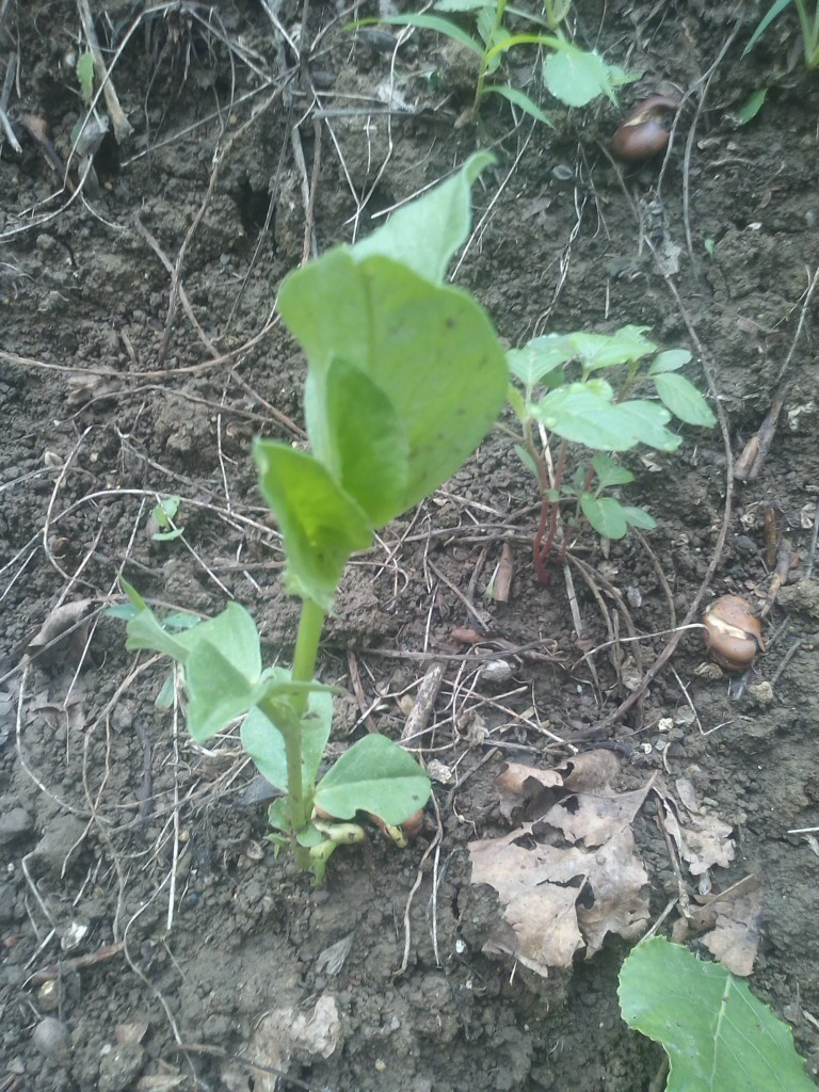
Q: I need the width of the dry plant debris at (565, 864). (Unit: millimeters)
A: 50 mm
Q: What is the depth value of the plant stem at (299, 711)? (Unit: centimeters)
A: 18.3 cm
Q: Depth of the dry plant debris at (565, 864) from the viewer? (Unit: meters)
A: 0.241 m
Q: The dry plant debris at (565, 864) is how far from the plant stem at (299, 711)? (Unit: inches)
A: 4.1 in
